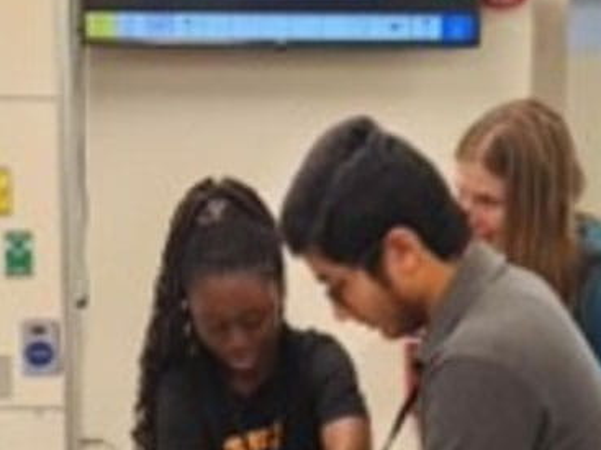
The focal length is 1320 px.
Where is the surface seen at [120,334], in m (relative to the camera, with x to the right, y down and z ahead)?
(-0.44, 0.27, 3.20)

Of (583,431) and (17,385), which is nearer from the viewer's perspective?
(583,431)

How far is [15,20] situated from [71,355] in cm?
76

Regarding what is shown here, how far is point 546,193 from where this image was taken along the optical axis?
7.76 ft

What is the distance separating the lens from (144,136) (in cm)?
317

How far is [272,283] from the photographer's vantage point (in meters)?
2.41

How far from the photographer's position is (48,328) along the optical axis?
9.86 ft

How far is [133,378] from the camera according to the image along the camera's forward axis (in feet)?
10.5

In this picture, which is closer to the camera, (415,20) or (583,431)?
(583,431)

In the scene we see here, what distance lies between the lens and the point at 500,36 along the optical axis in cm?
314

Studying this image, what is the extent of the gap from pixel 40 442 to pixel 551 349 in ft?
5.74

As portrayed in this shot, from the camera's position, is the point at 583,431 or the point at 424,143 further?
the point at 424,143

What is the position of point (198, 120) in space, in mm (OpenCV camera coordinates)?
(-241, -246, 3167)

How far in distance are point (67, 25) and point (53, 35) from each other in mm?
47

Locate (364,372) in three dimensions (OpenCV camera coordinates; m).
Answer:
(0.15, 0.35, 3.12)

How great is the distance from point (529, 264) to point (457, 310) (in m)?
0.79

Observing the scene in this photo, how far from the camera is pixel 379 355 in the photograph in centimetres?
313

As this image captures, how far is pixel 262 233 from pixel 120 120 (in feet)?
2.57

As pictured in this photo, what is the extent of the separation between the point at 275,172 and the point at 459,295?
5.20 feet

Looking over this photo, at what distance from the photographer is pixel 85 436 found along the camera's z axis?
3141 mm

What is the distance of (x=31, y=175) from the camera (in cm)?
298
